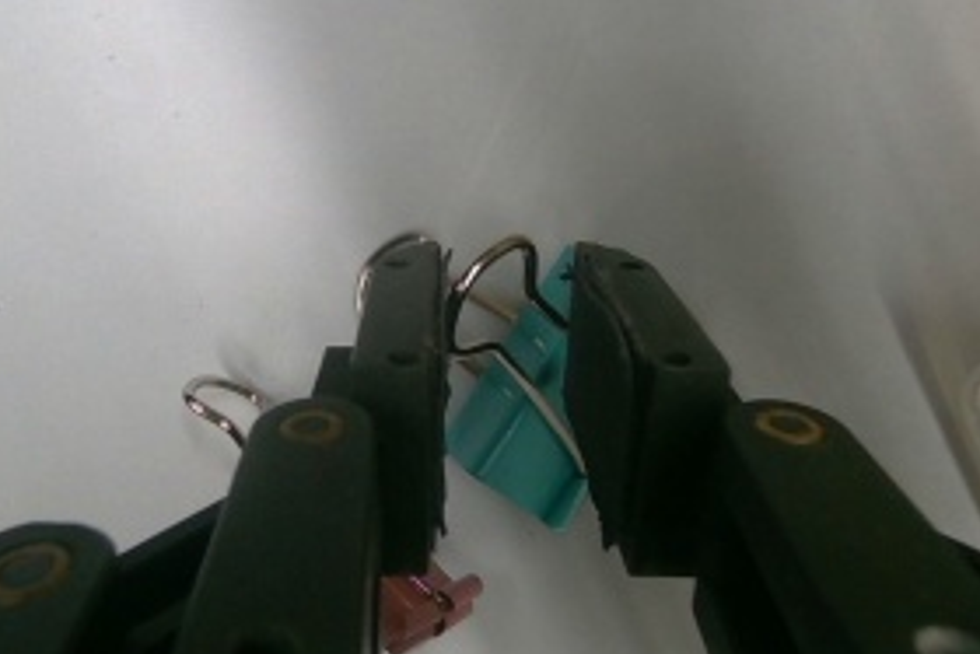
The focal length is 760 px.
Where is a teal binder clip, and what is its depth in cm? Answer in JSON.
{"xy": [512, 445], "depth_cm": 11.3}
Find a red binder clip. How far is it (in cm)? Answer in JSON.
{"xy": [425, 599], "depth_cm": 10.9}
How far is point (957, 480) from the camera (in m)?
0.14
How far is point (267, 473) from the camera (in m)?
0.07
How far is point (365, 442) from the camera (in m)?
0.07
